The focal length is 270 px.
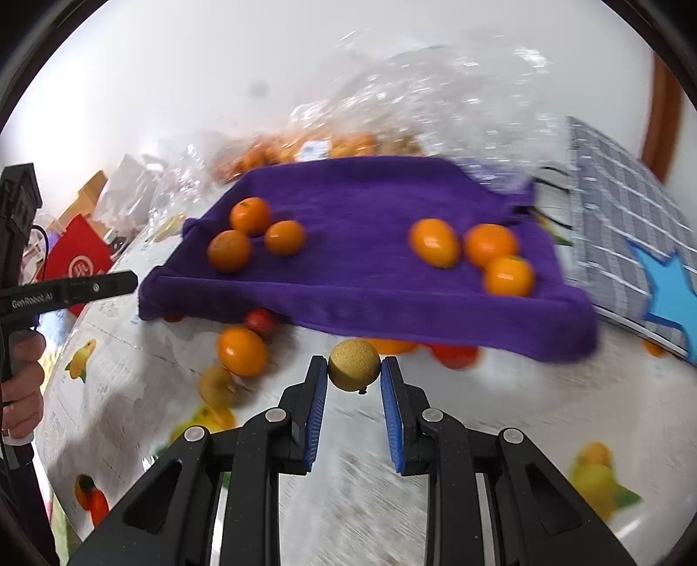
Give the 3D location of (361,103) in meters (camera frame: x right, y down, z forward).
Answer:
(0.012, -0.296, 0.336)

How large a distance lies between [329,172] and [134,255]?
0.324m

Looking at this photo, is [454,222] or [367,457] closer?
[367,457]

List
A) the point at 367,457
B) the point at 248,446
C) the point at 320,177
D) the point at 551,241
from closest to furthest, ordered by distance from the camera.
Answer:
the point at 248,446 → the point at 367,457 → the point at 551,241 → the point at 320,177

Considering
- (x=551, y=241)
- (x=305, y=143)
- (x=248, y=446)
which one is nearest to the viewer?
(x=248, y=446)

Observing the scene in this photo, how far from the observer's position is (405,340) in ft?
0.547

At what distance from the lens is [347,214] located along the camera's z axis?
10.30 inches

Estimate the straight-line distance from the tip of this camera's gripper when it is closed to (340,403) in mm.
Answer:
33

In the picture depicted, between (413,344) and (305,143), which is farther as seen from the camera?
(305,143)

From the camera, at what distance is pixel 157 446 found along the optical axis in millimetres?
131

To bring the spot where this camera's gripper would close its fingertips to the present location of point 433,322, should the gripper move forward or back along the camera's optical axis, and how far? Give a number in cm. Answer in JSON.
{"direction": "forward", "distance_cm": 2.2}

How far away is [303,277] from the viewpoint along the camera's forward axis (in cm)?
21.2

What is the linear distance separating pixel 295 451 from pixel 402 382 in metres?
0.048

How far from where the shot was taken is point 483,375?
14.4cm

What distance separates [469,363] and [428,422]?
9.2 centimetres

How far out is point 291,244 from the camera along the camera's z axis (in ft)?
0.720

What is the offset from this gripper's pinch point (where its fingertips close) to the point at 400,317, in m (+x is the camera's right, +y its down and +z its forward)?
(0.026, -0.024, 0.025)

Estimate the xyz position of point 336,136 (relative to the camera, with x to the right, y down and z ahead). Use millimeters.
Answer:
(-26, -237, 349)

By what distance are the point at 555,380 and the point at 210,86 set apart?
0.669 metres

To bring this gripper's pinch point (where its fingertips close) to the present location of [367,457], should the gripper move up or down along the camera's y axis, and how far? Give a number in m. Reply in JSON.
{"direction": "down", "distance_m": 0.050}

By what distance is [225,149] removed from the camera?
0.357 m

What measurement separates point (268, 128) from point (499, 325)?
1.676 ft

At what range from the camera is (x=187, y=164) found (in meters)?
0.339

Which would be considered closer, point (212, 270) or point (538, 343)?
point (538, 343)

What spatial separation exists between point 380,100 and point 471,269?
30.9 cm

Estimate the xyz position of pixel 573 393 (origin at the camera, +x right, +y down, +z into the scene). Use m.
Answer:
(0.139, 0.061, 0.119)

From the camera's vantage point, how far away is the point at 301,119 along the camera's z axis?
1.211 ft
